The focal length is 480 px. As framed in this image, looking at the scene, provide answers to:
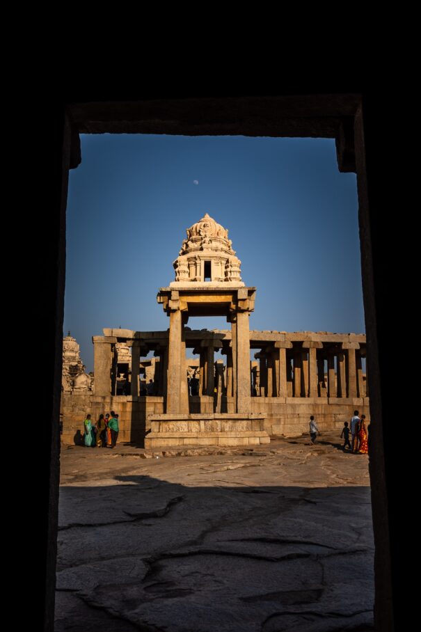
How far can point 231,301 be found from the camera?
1554 centimetres

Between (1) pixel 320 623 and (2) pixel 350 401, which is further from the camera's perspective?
(2) pixel 350 401

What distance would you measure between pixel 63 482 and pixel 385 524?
660 cm

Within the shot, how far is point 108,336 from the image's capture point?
21.2m

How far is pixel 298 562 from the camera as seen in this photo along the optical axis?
3.24m

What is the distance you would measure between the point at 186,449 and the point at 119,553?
28.2 feet

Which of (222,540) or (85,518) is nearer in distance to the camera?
(222,540)

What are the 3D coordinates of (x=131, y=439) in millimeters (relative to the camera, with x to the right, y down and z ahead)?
(-3135, 4891, 18987)

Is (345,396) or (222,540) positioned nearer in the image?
(222,540)

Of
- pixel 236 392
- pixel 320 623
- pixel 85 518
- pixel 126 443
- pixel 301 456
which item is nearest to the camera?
pixel 320 623

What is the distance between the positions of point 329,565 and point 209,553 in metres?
0.85

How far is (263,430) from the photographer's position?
14361 mm

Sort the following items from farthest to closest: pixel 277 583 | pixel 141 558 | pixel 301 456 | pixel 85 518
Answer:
1. pixel 301 456
2. pixel 85 518
3. pixel 141 558
4. pixel 277 583

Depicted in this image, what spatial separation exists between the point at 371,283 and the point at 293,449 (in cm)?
1187

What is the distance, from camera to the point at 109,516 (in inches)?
184

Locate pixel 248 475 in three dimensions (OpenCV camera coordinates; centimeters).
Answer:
(61, 255, 768)

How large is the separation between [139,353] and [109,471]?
13.7 metres

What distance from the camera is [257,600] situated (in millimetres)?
2582

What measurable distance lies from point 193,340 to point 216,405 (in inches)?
141

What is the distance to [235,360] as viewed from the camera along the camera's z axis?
604 inches

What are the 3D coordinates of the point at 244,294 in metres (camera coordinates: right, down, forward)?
(1.09, -0.67, 15.28)

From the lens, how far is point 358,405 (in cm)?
2327

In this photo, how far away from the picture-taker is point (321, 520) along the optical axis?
449 centimetres
